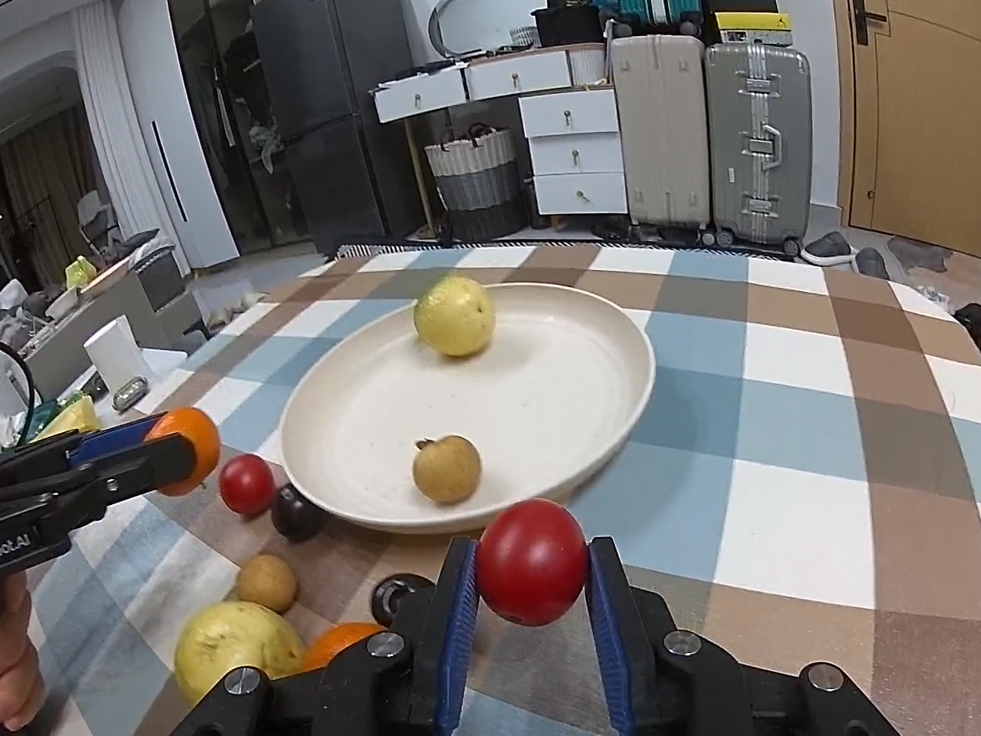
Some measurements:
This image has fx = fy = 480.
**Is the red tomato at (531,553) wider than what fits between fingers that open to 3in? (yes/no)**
No

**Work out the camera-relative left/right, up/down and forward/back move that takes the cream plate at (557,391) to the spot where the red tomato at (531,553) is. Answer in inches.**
0.5in to the left, then 2.0in down, then 5.5in back

